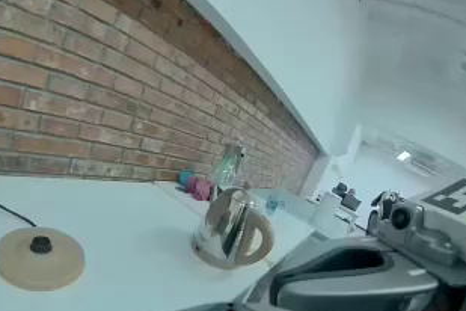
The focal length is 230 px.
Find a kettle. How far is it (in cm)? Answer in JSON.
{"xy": [225, 236], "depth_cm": 54.4}
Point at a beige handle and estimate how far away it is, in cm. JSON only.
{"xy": [255, 222], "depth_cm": 53.6}
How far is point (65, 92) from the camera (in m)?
0.53
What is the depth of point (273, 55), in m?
1.01
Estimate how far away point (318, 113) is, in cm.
189.4
